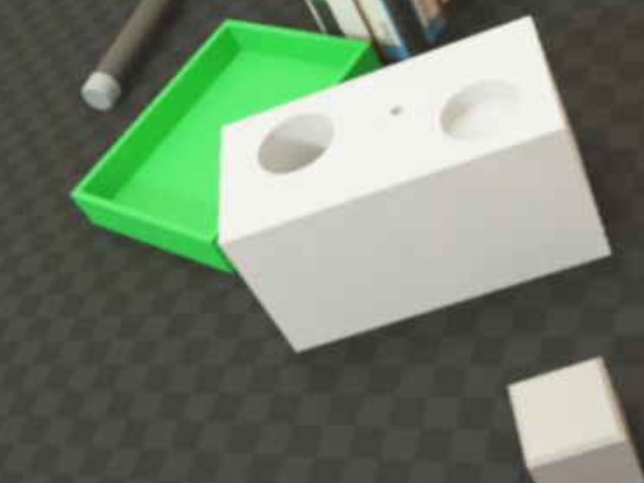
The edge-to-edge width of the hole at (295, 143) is 2.7 centimetres.
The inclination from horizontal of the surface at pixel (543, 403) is 0 deg.
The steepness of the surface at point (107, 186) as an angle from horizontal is 89 deg.
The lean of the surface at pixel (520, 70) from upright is 90 deg.
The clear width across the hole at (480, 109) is 2.6 centimetres.
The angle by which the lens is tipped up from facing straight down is 48 deg.
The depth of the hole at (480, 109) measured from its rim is 0.8 centimetres.
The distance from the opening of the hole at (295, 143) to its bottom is 1.9 centimetres.
